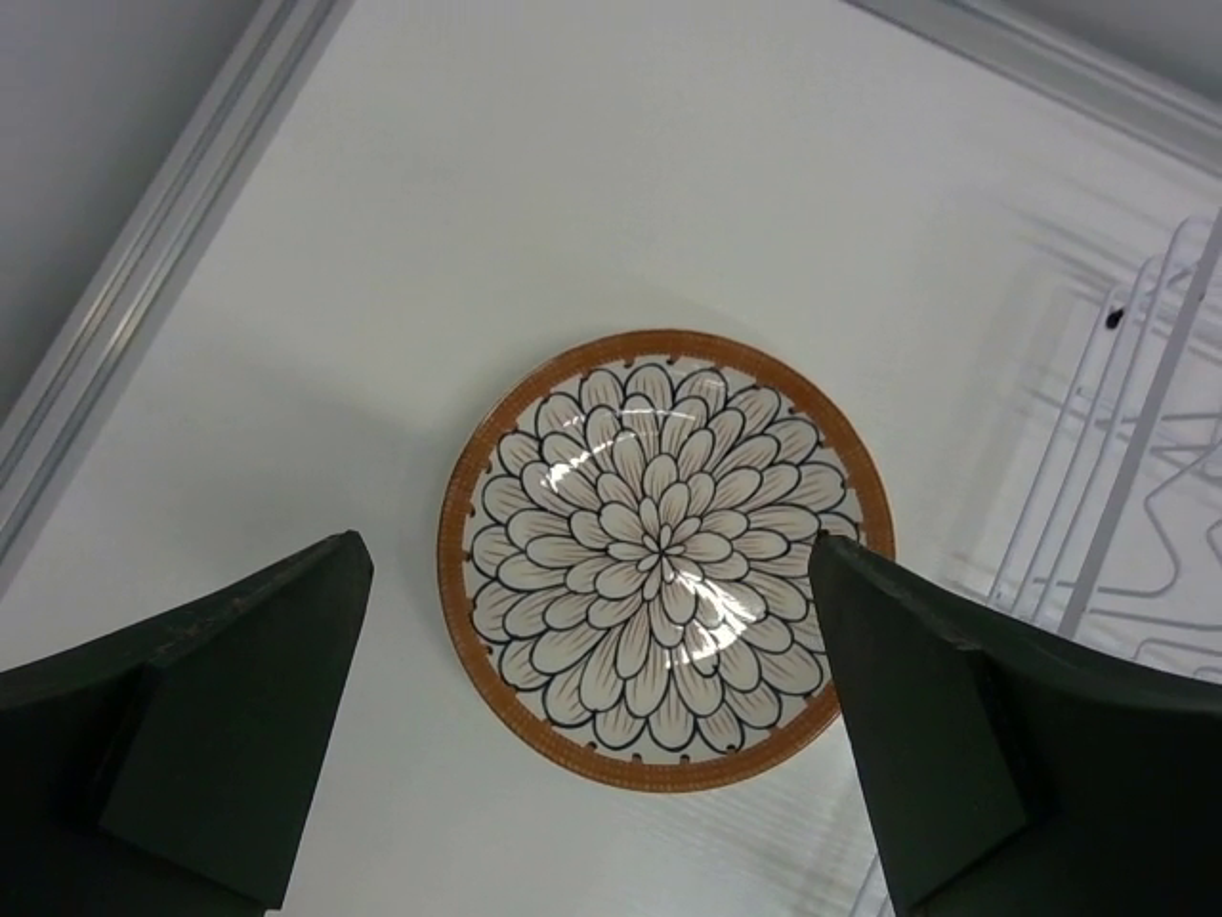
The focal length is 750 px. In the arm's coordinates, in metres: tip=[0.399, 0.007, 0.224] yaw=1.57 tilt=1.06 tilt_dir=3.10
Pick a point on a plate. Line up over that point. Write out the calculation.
Plate: at (642, 497)
Where the gripper would land: (567, 580)
Gap right in the image: about 0.035 m
Gap up in the image: about 0.039 m
Image right, in the arm's axes = (cos(yaw), sin(yaw)) = (cos(1.57), sin(1.57)) = (0.001, 1.000)
Image up, in the arm's axes = (-sin(yaw), cos(yaw)) = (-1.000, 0.001)
Move = gap right * image right + gap up * image up = 0.035 * (0.001, 1.000) + 0.039 * (-1.000, 0.001) = (-0.039, 0.035) m
Target = tip + move = (0.399, 0.007) + (-0.039, 0.035) = (0.360, 0.042) m
Length of the move = sqrt((-0.039)^2 + 0.035^2) = 0.052 m
Lined up before the move (within 0.02 m)? 0.052 >= 0.02, so no
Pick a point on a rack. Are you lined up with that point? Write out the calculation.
Rack: at (1110, 564)
Where the gripper would land: (567, 580)
Gap right in the image: about 0.274 m
Gap up in the image: about 0.006 m
Image right, in the arm's axes = (cos(yaw), sin(yaw)) = (cos(1.57), sin(1.57)) = (0.001, 1.000)
Image up, in the arm's axes = (-sin(yaw), cos(yaw)) = (-1.000, 0.001)
Move = gap right * image right + gap up * image up = 0.274 * (0.001, 1.000) + 0.006 * (-1.000, 0.001) = (-0.006, 0.274) m
Target = tip + move = (0.399, 0.007) + (-0.006, 0.274) = (0.393, 0.281) m
Length of the move = sqrt((-0.006)^2 + 0.274^2) = 0.274 m
Lined up (within 0.02 m)? 0.274 >= 0.02, so no
